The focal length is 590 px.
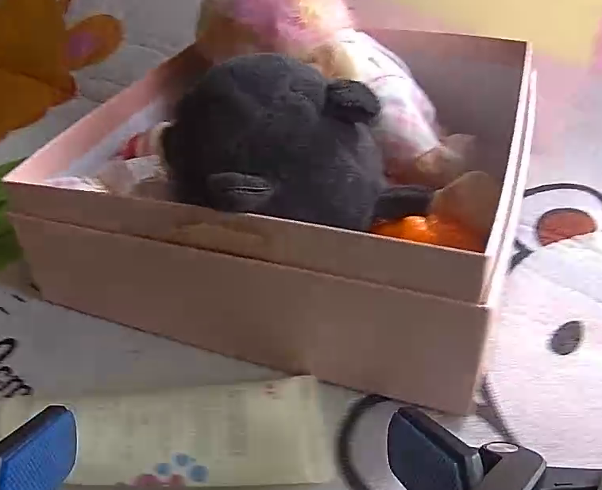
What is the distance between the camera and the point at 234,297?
201 mm

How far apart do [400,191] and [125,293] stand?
11.4cm

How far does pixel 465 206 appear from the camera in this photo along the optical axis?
21.9cm

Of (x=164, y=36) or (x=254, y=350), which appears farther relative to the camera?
(x=164, y=36)

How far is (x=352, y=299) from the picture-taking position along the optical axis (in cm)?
17.9

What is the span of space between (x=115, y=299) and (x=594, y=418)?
18.8 cm

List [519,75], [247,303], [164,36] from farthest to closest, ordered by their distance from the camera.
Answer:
[164,36] → [519,75] → [247,303]

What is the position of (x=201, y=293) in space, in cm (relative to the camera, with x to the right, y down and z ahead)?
(-3.5, 1.7, 20.8)

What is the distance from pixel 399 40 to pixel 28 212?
22.2 centimetres

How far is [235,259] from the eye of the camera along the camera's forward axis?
190 millimetres

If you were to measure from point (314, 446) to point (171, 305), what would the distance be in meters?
0.076

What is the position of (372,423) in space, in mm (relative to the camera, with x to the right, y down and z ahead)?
(25, 59, 191)

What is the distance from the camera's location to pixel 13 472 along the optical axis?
85mm

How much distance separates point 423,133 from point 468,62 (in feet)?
0.286

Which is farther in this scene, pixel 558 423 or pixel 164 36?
pixel 164 36

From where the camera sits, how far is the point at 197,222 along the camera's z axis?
7.52 inches

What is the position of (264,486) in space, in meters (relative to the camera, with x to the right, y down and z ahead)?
(-0.010, 0.075, 0.175)

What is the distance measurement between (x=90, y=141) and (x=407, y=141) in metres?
0.148

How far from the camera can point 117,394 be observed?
21.0cm

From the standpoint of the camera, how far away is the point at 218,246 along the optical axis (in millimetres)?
191

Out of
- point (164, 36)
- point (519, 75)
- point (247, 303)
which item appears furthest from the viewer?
point (164, 36)

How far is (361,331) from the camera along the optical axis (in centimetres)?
18.5

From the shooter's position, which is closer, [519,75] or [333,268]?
[333,268]
